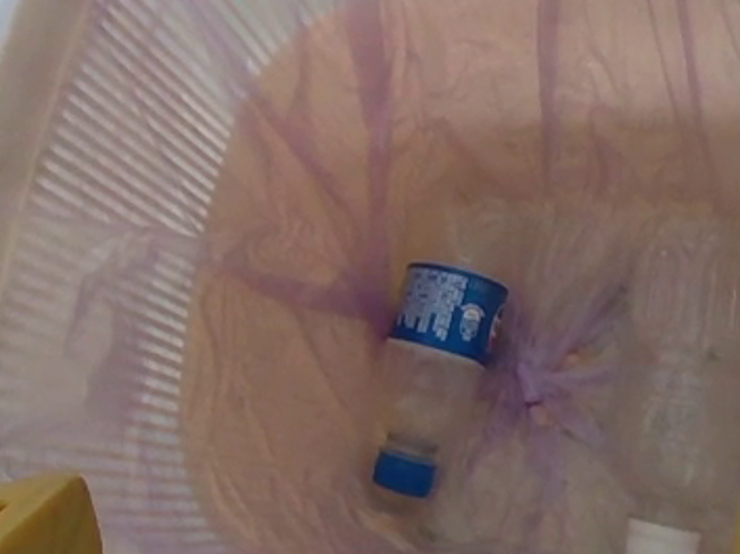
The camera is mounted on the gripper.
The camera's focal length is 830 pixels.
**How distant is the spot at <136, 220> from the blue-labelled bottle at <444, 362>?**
Approximately 7.6in.

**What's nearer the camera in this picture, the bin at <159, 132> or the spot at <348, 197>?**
The bin at <159, 132>.

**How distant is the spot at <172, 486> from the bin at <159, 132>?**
Approximately 4.4in.

